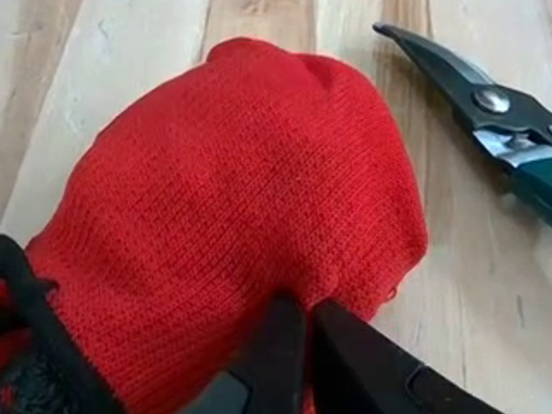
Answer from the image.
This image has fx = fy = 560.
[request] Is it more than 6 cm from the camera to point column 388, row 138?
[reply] yes
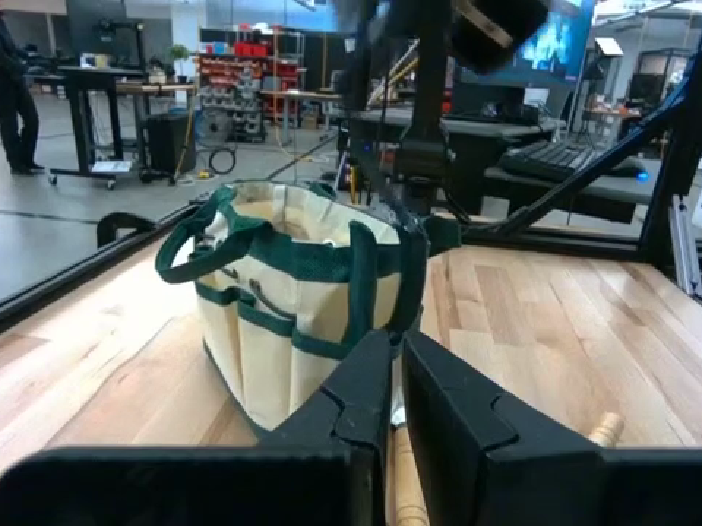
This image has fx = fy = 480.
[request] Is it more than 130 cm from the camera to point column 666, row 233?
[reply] no
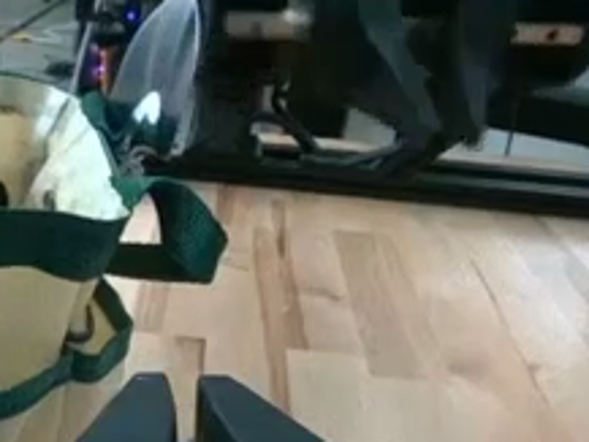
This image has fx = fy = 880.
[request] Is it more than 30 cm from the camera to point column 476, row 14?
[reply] yes
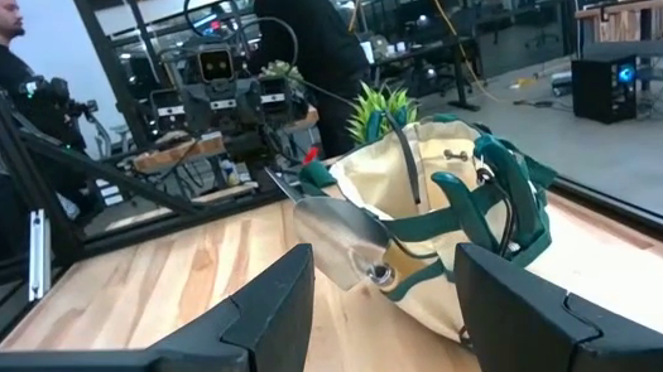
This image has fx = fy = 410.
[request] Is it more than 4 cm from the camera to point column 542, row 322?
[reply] yes
